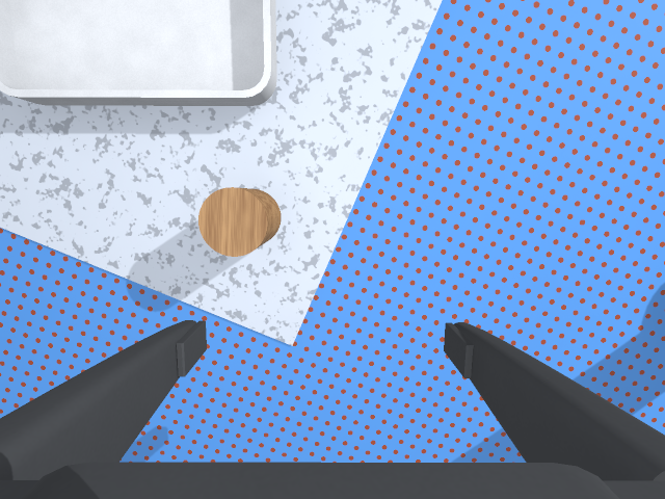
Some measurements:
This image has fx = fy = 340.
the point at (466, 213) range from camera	23cm
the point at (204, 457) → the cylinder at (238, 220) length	20cm
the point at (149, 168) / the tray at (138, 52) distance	7cm
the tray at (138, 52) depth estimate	22cm
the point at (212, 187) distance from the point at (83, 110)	10cm
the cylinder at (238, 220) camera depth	19cm
